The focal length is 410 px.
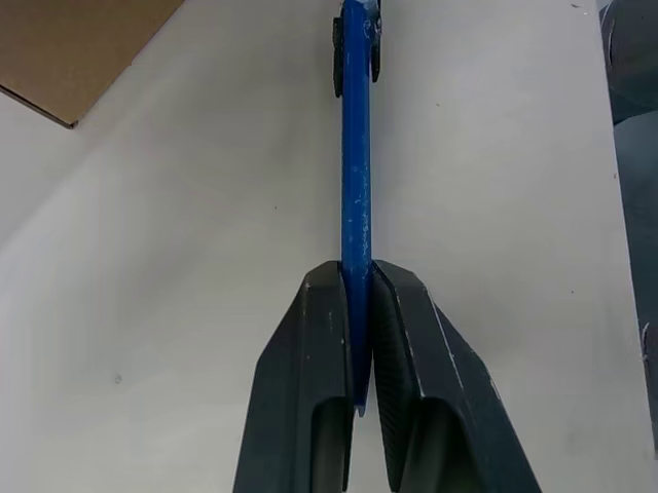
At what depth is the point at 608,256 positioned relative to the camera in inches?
3.66

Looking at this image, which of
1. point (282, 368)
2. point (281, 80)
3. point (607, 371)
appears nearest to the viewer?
point (282, 368)

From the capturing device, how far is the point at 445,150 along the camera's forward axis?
0.105m

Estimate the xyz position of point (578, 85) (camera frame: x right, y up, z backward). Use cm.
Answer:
(6.5, 4.2, -10.3)

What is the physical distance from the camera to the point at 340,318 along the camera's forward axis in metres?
0.070

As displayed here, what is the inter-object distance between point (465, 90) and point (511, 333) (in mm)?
64

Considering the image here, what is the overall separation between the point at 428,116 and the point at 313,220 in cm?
4.1

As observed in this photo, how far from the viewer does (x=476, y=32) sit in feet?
0.363

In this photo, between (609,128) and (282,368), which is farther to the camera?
(609,128)

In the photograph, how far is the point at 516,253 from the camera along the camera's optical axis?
0.097 meters

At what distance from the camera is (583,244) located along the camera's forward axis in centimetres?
9.5

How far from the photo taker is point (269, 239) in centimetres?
11.1

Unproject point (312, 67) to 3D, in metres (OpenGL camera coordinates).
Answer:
(-0.005, 0.053, -0.118)

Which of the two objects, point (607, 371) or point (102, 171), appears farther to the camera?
point (102, 171)

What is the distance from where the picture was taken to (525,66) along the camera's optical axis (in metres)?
0.107

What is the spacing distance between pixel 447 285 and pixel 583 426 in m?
0.042

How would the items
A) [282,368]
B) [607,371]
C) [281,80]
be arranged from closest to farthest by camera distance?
1. [282,368]
2. [607,371]
3. [281,80]

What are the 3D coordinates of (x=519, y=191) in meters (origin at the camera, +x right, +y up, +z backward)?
(0.048, 0.014, -0.100)

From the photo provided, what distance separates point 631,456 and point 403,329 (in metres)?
0.061

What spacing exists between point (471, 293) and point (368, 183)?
3.6cm

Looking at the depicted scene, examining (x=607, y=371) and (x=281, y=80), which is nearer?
(x=607, y=371)

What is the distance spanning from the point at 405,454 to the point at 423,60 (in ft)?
0.322

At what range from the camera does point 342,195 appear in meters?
0.099
